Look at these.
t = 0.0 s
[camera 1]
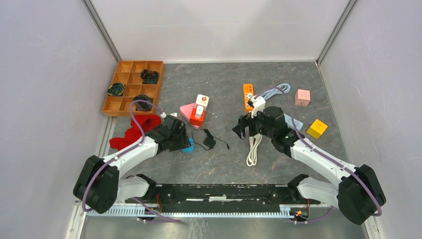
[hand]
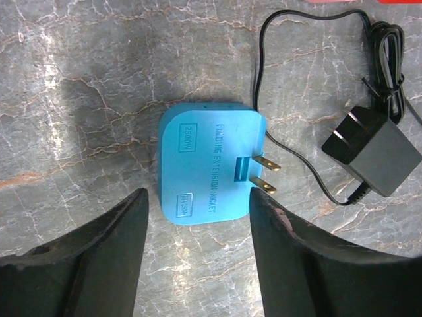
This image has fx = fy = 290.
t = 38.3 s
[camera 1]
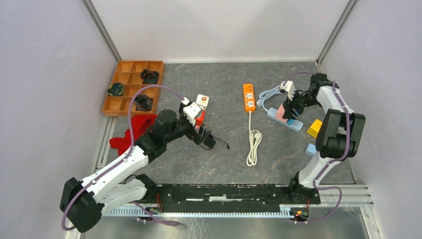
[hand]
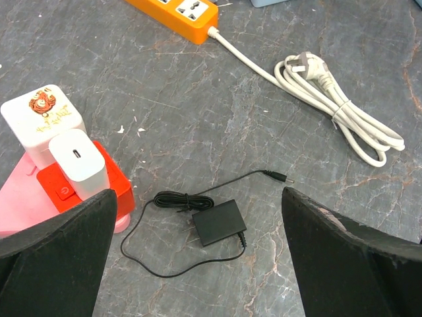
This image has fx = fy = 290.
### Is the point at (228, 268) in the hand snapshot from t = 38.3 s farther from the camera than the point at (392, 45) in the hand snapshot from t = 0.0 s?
yes

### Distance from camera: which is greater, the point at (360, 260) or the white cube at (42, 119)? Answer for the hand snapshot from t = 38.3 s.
the white cube at (42, 119)

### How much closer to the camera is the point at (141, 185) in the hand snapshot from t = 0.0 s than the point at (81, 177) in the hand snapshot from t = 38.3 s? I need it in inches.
1.5 inches

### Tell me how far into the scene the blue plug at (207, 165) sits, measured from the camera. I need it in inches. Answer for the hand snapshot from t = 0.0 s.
5.7 inches

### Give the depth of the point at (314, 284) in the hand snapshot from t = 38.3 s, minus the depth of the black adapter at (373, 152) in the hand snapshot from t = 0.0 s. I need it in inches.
-2.2 inches

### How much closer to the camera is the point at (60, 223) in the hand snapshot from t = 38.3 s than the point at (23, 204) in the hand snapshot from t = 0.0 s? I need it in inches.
1.8 inches

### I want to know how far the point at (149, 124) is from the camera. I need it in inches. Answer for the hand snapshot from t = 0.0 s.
5.7 inches

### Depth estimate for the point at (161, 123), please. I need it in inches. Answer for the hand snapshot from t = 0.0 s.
5.5 inches

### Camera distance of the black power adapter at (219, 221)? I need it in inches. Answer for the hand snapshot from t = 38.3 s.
11.5 inches

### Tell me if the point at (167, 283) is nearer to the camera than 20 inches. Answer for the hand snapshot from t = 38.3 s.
yes

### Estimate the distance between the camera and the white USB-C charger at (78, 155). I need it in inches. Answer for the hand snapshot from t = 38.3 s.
8.0 inches

